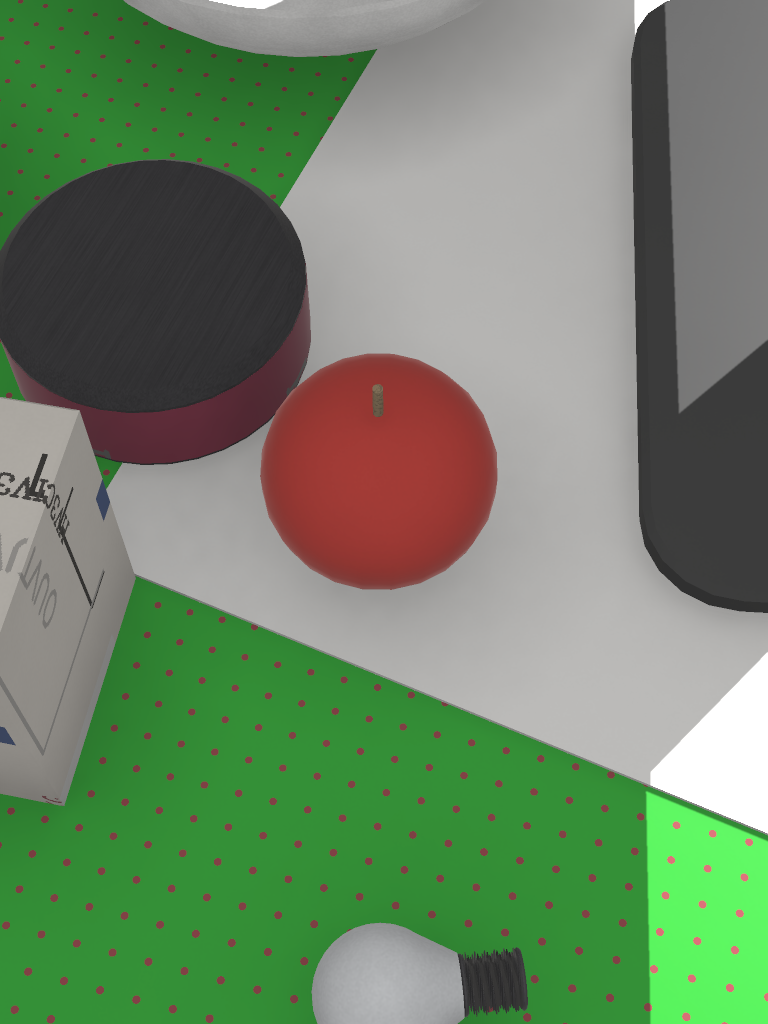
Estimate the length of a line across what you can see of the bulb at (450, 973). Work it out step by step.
True span ≈ 4.6 cm
Opposite edges: (315, 973), (524, 973)
Span in the image = 524 - 315 = 209 px
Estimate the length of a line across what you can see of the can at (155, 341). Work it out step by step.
True span ≈ 8.7 cm
Opposite edges: (155, 159), (155, 464)
Span in the image = 464 - 159 = 305 px
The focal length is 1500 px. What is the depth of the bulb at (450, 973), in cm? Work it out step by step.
Distance from the camera = focal length × true span / span in the image = 1500 × 4.6 / 209 = 33.0 cm
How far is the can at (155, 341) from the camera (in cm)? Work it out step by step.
Distance from the camera = focal length × true span / span in the image = 1500 × 8.7 / 305 = 42.8 cm
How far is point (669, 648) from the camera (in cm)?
38.5
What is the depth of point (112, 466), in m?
0.414
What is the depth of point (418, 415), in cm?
35.6
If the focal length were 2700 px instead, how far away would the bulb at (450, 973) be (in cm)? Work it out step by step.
Distance from the camera = focal length × true span / span in the image = 2700 × 4.6 / 209 = 59.4 cm
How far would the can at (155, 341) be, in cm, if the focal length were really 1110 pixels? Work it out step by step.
Distance from the camera = focal length × true span / span in the image = 1110 × 8.7 / 305 = 31.7 cm
